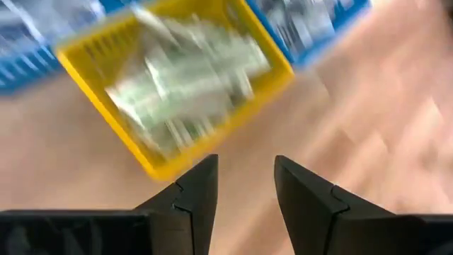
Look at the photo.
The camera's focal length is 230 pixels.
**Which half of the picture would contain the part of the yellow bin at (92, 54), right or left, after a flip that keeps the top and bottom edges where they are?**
Right.

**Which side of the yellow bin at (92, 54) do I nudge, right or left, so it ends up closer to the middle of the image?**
Left.

